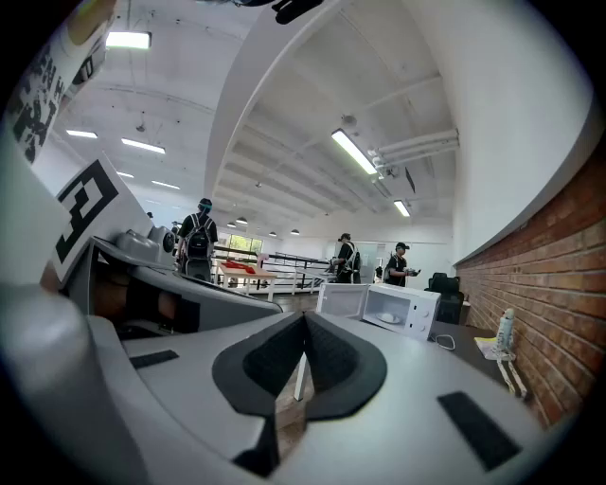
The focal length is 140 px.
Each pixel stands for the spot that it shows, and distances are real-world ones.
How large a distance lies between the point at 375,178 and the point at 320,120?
1.525 m

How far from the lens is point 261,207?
228.02 inches

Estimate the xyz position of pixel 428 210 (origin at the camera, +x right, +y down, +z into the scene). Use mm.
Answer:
(4080, -1035, 3851)

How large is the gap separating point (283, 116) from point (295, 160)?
141.9 cm

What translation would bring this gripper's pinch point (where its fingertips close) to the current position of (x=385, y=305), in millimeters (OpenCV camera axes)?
(642, 453, 889)

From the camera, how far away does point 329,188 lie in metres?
4.636

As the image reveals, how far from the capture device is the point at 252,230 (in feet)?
18.534

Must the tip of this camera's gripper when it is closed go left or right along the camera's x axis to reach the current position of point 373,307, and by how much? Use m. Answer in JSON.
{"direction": "right", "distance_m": 0.508}

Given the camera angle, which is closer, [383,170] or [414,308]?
[414,308]

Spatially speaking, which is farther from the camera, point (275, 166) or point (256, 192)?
point (256, 192)

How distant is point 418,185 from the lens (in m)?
2.845

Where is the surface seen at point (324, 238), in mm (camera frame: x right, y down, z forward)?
(741, -143, 5681)

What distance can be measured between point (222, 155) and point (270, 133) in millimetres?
1502

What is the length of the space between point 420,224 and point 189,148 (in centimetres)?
727.0

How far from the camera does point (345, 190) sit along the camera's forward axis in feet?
14.101

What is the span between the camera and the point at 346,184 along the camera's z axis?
4042 millimetres

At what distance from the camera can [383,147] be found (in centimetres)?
172.7

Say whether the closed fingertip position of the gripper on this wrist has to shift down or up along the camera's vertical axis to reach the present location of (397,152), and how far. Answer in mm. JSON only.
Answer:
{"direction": "up", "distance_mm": 1378}

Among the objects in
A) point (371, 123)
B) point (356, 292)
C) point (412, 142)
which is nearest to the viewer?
point (356, 292)

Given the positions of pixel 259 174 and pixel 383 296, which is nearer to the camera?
pixel 383 296

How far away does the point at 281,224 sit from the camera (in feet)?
19.533

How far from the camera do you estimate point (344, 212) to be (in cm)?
609.2

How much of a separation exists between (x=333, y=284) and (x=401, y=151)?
7.230 ft

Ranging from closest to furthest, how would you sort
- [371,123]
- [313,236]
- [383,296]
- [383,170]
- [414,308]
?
[414,308] → [383,296] → [371,123] → [383,170] → [313,236]

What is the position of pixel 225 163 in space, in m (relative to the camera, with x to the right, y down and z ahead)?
(-2.379, -2.336, 3.623)

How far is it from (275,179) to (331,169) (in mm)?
1964

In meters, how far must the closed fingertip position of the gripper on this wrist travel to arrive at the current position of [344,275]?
2.872
